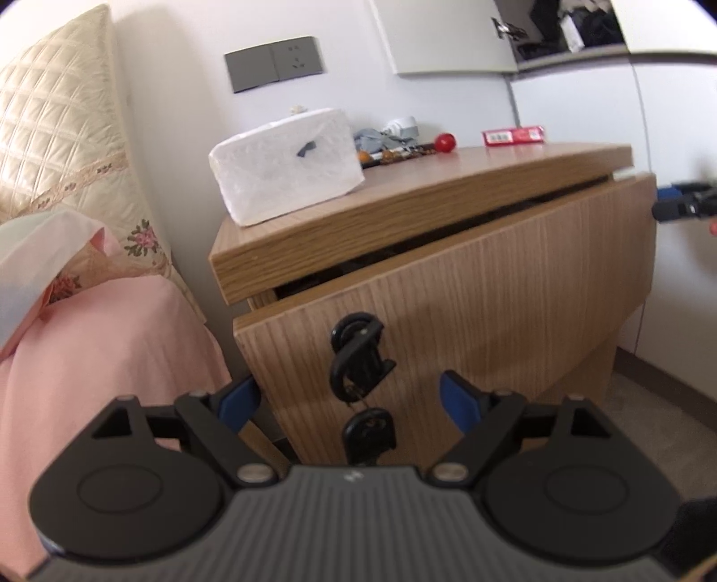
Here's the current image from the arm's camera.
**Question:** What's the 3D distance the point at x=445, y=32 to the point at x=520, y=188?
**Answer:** The distance is about 24.8 inches.

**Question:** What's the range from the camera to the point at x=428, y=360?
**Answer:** 6.1 inches.

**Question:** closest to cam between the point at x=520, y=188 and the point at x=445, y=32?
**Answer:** The point at x=520, y=188 is closer to the camera.

